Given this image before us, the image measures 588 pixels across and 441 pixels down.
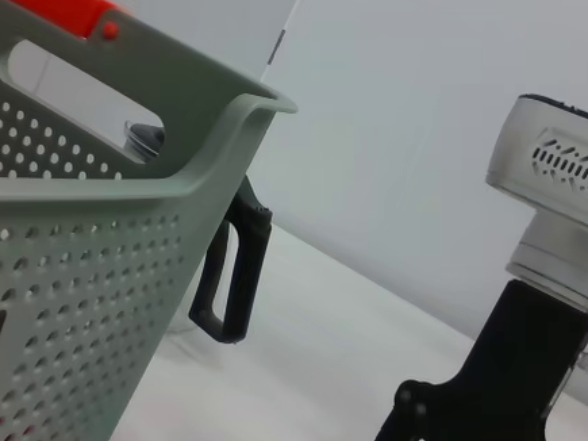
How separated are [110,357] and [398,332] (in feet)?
1.659

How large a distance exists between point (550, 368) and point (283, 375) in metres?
0.243

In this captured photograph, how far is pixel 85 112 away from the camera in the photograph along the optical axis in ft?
2.230

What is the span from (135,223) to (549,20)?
677 millimetres

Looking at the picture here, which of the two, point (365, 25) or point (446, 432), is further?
point (365, 25)

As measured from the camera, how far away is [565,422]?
785mm

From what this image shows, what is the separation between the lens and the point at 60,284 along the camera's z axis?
25.9cm

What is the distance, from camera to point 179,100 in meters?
0.388

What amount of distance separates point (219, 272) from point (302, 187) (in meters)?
0.414

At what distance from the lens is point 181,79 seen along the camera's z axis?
38.8cm

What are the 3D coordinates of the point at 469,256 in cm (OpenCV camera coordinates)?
(18.9, 3.8, 89.9)

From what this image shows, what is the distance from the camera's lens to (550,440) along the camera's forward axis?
28.51 inches

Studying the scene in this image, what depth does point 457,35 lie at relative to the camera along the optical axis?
876 mm

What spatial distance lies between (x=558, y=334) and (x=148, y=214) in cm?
20.1

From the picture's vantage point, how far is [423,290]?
919mm

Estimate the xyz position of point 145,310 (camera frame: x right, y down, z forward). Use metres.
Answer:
(-0.060, 0.036, 0.330)

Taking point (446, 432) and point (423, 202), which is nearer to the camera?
point (446, 432)

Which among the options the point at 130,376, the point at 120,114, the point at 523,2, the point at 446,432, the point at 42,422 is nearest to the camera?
the point at 42,422

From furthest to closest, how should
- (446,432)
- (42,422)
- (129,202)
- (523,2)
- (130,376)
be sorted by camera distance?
(523,2), (446,432), (130,376), (42,422), (129,202)

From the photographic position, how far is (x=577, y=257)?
0.374 meters

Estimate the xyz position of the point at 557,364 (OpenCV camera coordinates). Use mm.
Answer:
(118, 64, 380)

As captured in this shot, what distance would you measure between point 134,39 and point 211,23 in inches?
15.48

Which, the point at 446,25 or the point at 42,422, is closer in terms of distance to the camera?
the point at 42,422
